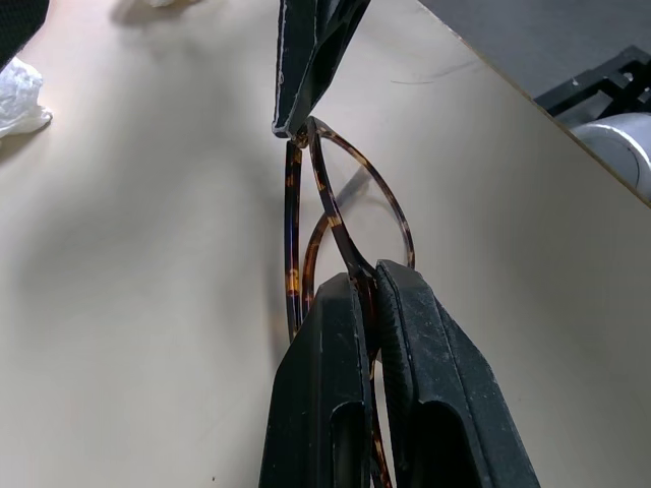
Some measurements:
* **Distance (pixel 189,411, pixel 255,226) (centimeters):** 6.5
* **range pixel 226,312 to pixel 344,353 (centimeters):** 7.7
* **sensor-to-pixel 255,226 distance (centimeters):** 14.8
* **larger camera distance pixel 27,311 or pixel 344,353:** pixel 27,311
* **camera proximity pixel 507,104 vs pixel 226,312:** pixel 226,312
